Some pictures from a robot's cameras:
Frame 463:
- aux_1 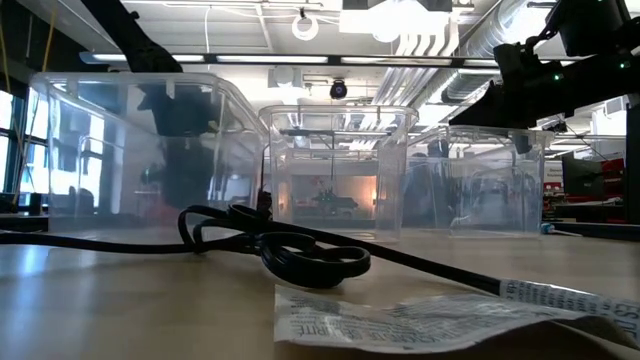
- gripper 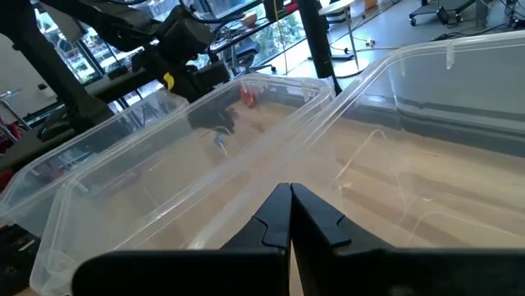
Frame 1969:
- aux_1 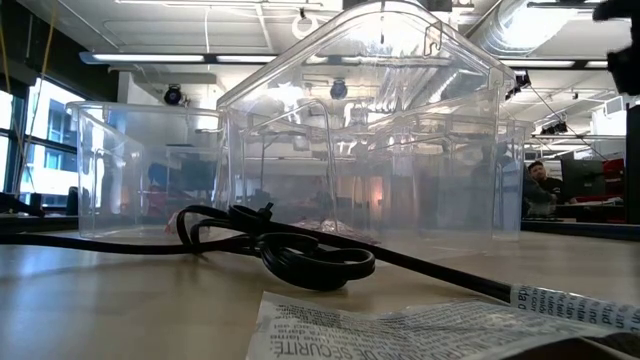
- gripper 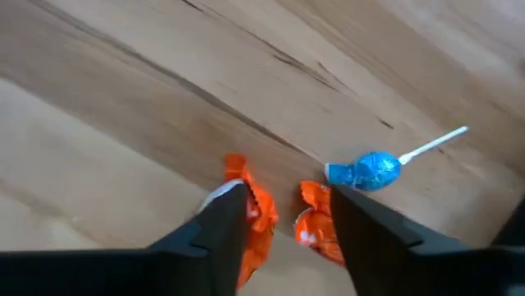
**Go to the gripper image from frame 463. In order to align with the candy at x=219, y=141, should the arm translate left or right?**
left

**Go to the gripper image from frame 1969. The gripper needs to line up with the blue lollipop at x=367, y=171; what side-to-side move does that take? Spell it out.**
four centimetres to the right

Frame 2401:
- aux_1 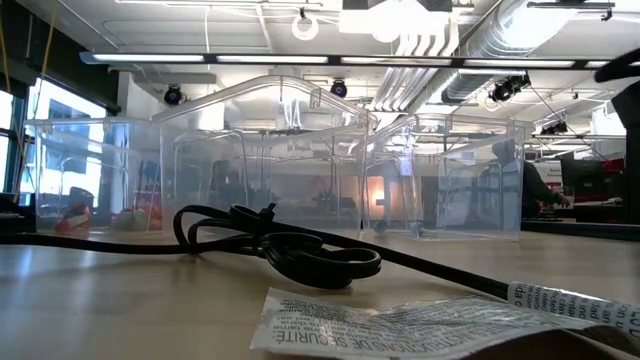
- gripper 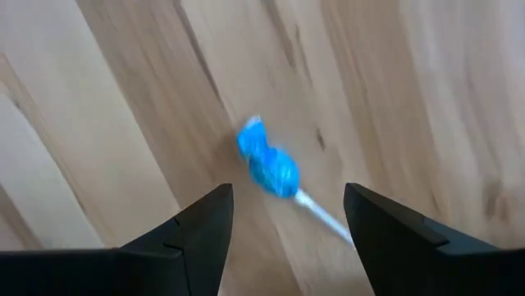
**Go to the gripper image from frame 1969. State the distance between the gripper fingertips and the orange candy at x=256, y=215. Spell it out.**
two centimetres

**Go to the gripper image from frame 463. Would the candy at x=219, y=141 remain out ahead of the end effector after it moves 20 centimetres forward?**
yes

